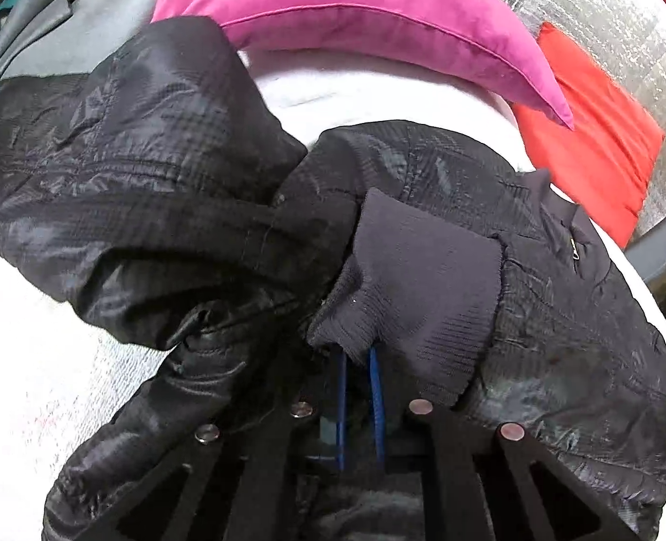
Input: From where this photo was taken, how far away is the surface at (x=329, y=419)?
Options: 75 millimetres | 43 millimetres
Output: 75 millimetres
Input: Okay, the surface at (x=450, y=104) versus the surface at (x=136, y=284): which one's closer to the camera?
Options: the surface at (x=136, y=284) | the surface at (x=450, y=104)
Output: the surface at (x=136, y=284)
Input: Quick one: depth of the surface at (x=442, y=393)?
Options: 74 millimetres | 52 millimetres | 149 millimetres | 105 millimetres
Output: 105 millimetres
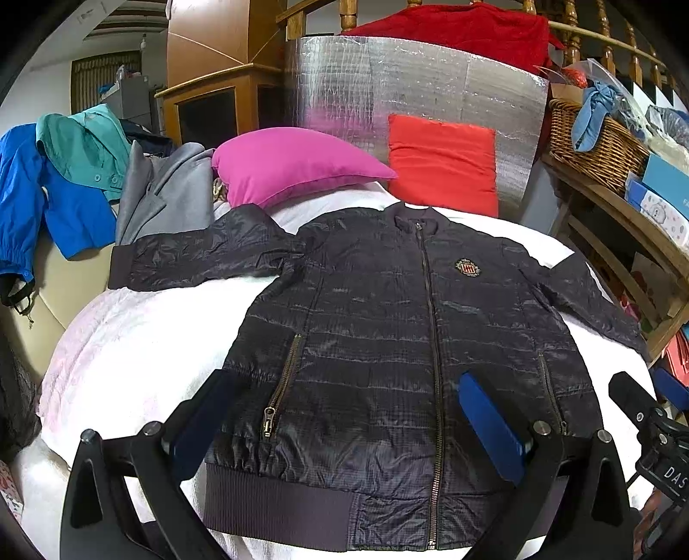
Input: From where this photo was taken, how far away is the surface at (x=285, y=370)?
Options: 506 millimetres | 287 millimetres
Output: 287 millimetres
Input: Okay, the surface at (x=272, y=411) versus the surface at (x=297, y=297): which one's closer to the camera?
Options: the surface at (x=272, y=411) | the surface at (x=297, y=297)
Output: the surface at (x=272, y=411)
Input: Quick one: depth of the surface at (x=371, y=227)?
Options: 537 millimetres | 925 millimetres
Output: 537 millimetres
